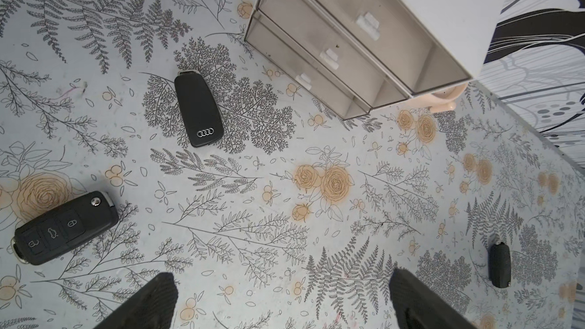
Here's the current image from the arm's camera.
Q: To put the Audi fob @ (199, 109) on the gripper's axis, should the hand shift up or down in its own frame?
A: up
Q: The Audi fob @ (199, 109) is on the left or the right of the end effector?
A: left
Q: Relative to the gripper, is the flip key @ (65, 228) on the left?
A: yes
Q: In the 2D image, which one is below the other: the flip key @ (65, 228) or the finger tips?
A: the finger tips
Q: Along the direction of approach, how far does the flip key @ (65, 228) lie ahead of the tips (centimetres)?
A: 7.1 cm
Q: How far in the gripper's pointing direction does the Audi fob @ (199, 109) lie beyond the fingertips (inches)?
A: 5.6 in
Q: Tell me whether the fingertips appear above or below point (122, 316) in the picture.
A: above
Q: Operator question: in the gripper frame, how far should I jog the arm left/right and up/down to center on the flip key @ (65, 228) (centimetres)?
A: left by 17.0 cm / down by 4.1 cm
